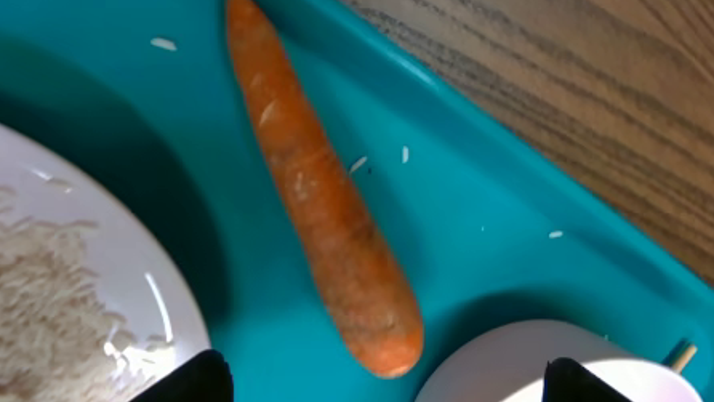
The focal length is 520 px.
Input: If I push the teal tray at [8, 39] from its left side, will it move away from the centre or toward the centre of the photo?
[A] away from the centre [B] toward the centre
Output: B
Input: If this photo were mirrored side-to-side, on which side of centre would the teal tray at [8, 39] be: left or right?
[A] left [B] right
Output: B
